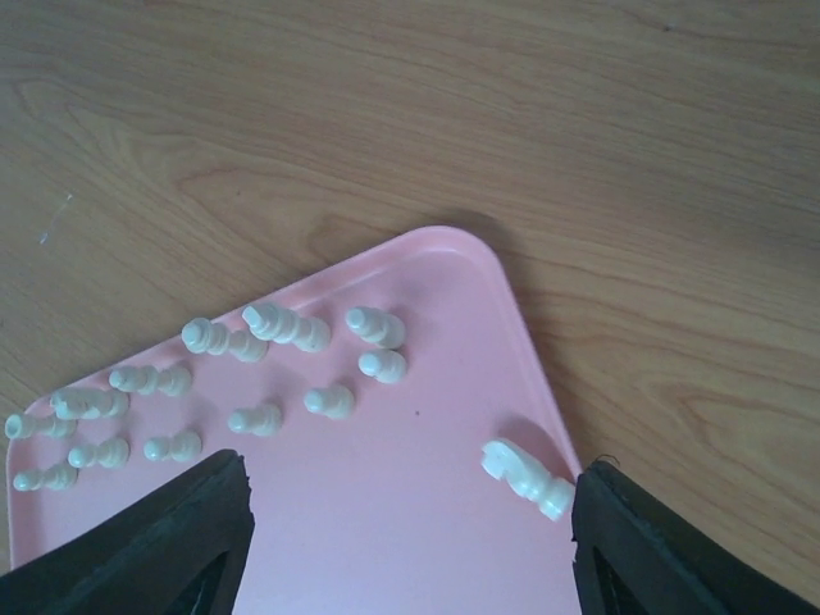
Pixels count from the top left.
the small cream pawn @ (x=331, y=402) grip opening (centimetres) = 1.6
